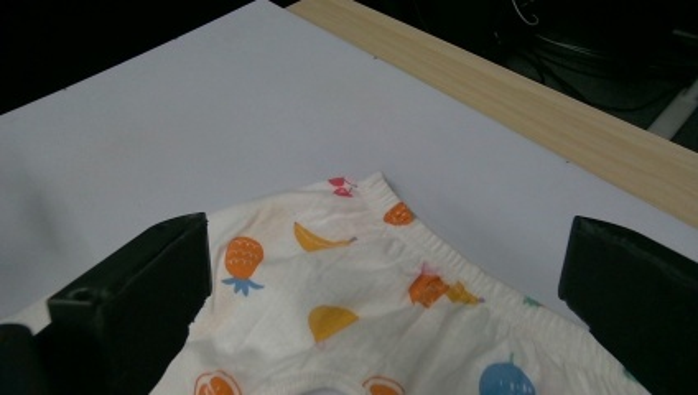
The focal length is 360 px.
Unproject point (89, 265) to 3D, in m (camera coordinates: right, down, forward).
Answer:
(-0.173, 0.046, 0.238)

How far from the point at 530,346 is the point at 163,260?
7.13 inches

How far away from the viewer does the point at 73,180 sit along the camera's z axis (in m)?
0.287

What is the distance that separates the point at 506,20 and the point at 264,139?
1.319 m

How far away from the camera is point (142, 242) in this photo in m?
0.071

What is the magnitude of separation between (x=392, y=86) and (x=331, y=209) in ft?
0.483

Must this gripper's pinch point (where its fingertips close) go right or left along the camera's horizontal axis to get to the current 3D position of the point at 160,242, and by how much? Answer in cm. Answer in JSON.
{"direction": "left", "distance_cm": 4.6}

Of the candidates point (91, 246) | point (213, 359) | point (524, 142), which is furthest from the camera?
point (524, 142)

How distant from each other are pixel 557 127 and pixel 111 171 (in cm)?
37.9

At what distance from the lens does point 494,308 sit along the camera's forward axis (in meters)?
0.191

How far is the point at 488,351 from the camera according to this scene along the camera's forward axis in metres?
0.179

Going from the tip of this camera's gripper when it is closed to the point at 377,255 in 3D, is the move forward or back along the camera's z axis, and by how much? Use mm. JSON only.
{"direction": "forward", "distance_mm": 103}

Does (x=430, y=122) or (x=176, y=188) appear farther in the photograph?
(x=430, y=122)

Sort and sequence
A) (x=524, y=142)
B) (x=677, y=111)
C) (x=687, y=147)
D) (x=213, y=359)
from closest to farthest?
(x=213, y=359)
(x=524, y=142)
(x=687, y=147)
(x=677, y=111)

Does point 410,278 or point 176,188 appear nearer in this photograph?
point 410,278

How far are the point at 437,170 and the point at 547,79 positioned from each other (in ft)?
4.402

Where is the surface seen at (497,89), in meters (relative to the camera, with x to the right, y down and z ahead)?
(0.145, -0.105, 0.347)

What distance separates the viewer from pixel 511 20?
129.7 centimetres

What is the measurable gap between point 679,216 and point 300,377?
0.913 ft

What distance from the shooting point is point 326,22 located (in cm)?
44.9

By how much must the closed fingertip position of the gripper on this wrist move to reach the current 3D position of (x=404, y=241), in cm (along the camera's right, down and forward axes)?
(2.5, 2.0, 10.9)

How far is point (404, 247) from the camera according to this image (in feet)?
0.714

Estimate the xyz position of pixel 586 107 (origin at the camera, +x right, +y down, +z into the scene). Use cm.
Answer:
(21.7, -8.1, 32.3)

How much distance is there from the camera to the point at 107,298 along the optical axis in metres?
0.055

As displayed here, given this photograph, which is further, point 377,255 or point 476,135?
point 476,135

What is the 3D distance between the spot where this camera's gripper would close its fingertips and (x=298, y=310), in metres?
0.113

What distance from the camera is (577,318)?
19.3cm
